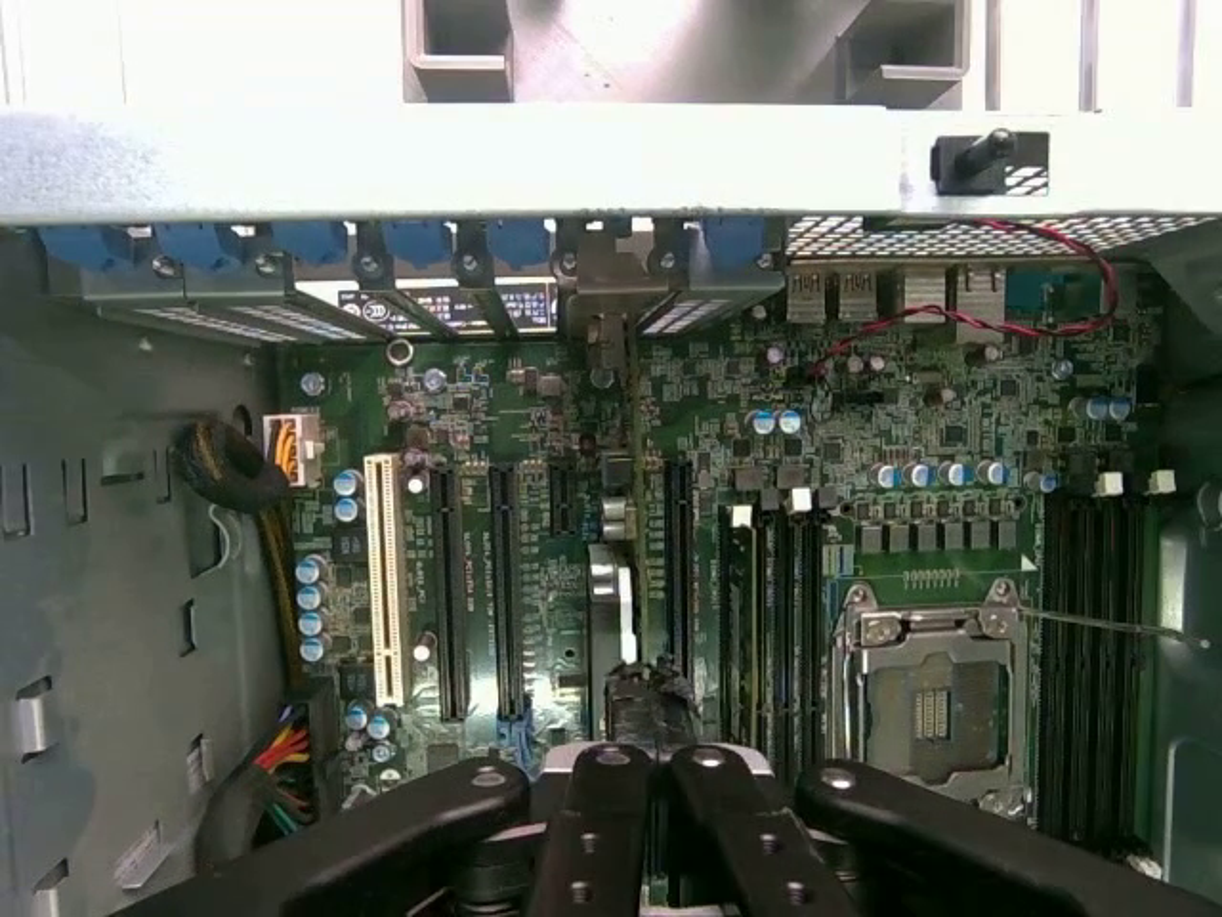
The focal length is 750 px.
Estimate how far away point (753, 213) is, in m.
0.117
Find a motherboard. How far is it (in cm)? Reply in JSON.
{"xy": [753, 514], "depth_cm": 26.0}
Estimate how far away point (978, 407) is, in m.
0.276
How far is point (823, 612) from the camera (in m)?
0.276
